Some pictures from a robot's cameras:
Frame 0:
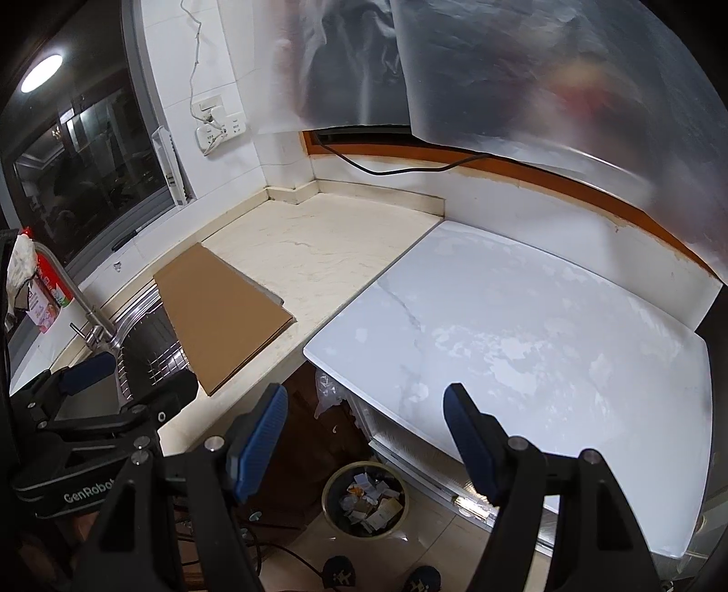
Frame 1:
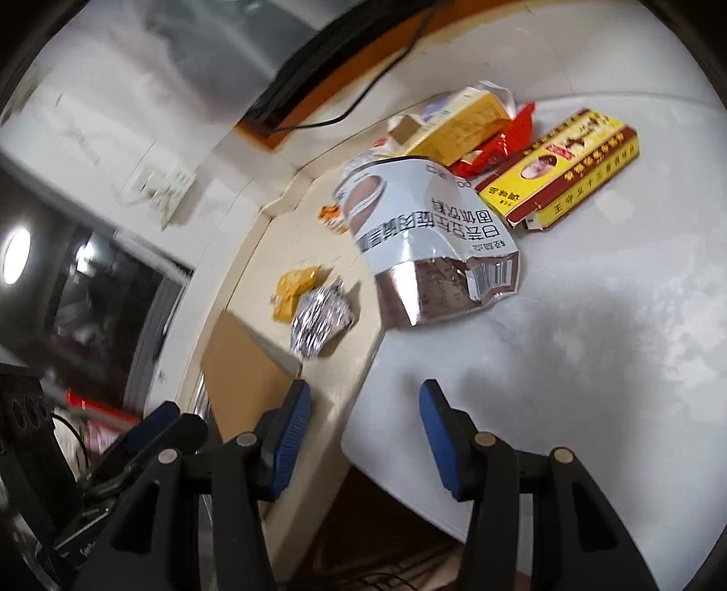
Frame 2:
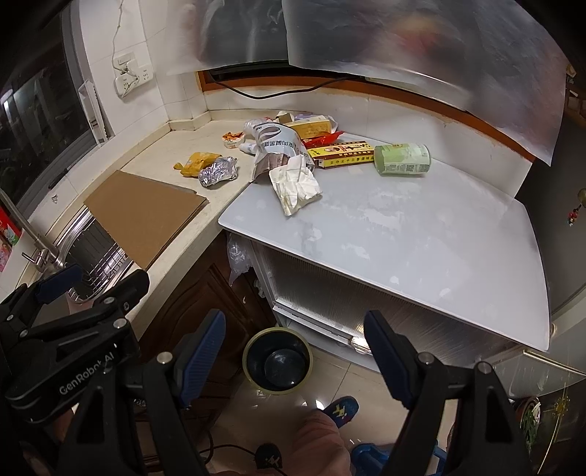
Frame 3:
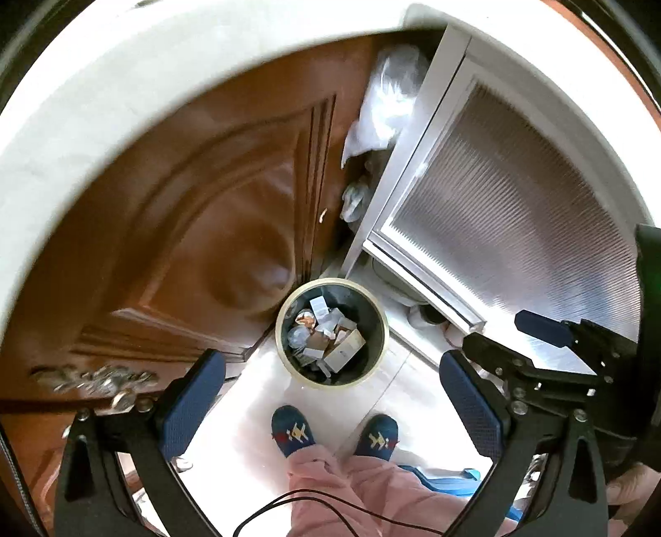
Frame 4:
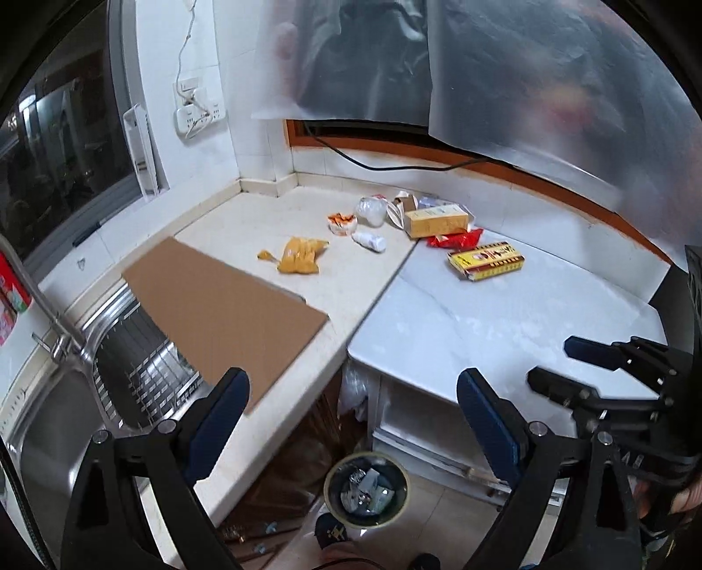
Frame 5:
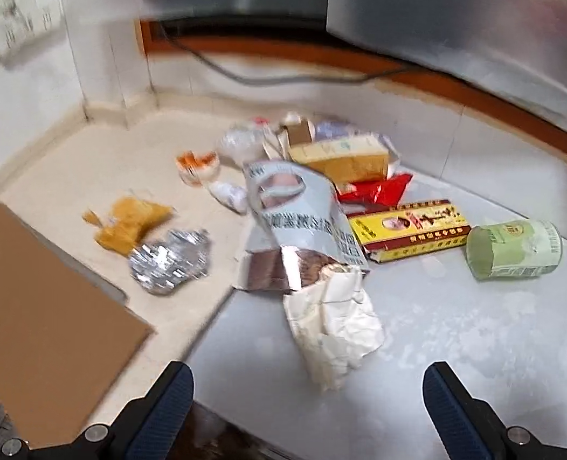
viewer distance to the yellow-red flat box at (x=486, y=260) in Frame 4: 38.8 centimeters
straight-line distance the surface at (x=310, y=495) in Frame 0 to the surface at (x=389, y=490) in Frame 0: 24.9 centimeters
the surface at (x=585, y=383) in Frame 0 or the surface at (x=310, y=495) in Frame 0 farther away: the surface at (x=310, y=495) in Frame 0
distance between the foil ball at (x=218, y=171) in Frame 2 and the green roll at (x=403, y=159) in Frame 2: 32.7 centimeters
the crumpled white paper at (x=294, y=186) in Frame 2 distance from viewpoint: 31.9 centimeters
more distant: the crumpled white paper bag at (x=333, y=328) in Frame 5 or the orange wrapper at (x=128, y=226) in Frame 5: the orange wrapper
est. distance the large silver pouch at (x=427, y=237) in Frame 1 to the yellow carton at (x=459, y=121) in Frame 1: 13.9 centimeters
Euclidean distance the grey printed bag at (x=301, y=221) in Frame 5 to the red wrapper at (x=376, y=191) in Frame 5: 12.8 centimeters
